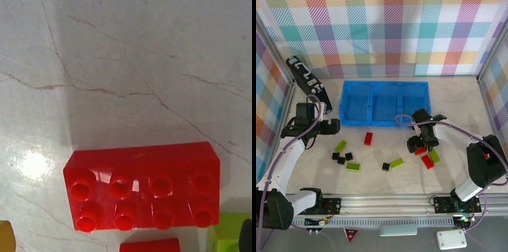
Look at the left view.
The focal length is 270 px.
[request] how wide is the red eight-stud brick seen at 141,185, more than 0.02 metres?
[reply] Yes
[request] How far from the camera would you say the red eight-stud brick seen at 141,185 is in meters?
[reply] 0.112 metres
[request] Before I go further, how long is the red eight-stud brick seen at 141,185 in meters?
[reply] 0.063 metres
